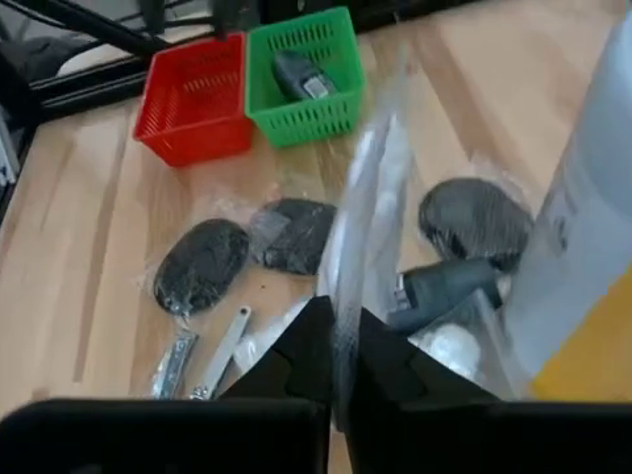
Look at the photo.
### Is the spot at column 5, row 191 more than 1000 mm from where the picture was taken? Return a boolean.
False

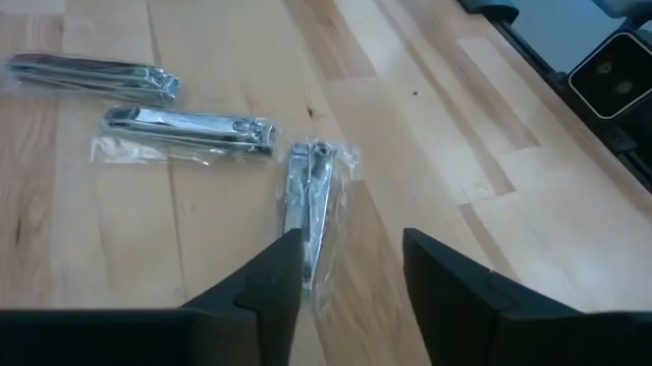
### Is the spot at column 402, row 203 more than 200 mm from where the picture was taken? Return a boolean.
False

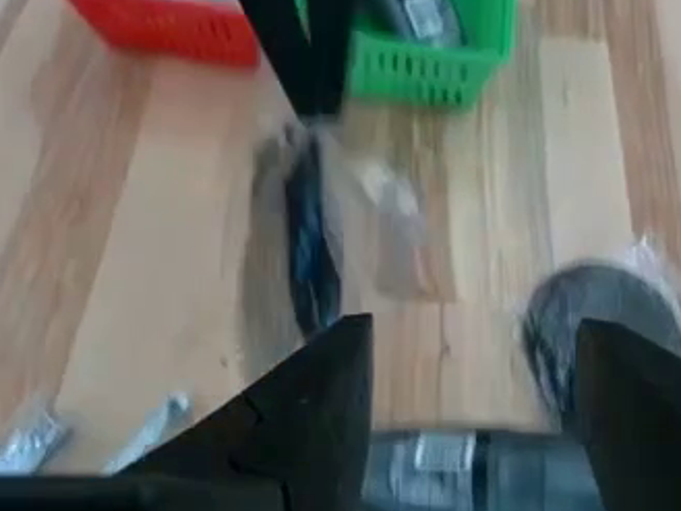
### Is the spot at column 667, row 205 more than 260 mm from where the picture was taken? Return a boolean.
True

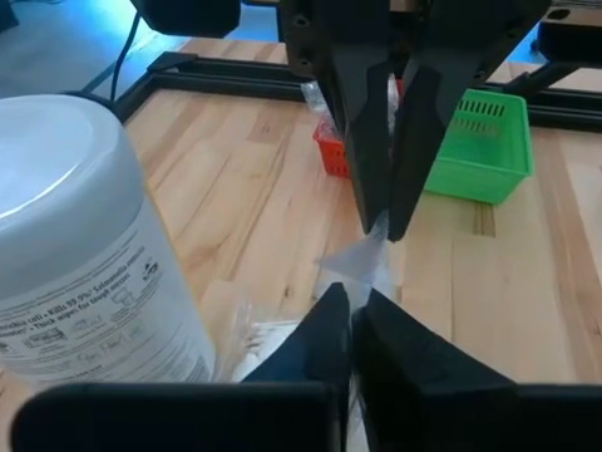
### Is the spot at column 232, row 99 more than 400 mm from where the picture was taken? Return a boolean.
True

